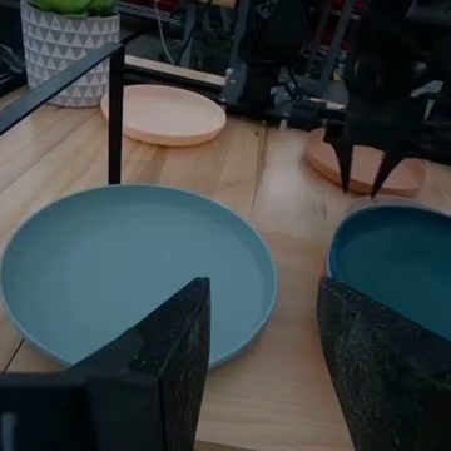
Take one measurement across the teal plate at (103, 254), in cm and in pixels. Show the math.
Actual size: about 17.8 cm
Edges: (0, 272), (276, 277)
Apparent size = sqrt((276 - 0)^2 + (277 - 272)^2) = 276 px
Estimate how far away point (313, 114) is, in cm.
69.2
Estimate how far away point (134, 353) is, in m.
0.065
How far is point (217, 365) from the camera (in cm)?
23.0
